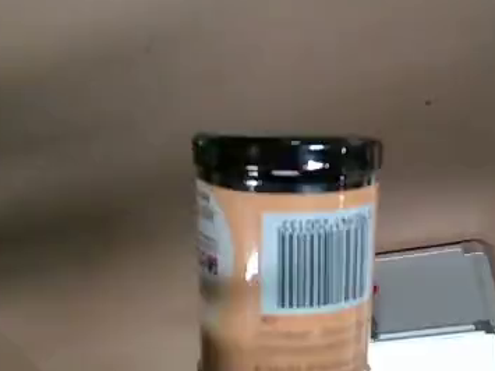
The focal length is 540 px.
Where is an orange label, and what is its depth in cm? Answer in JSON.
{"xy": [283, 255], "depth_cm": 10.9}
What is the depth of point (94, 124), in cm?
47.4
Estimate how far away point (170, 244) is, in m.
0.565
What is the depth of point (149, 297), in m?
0.622
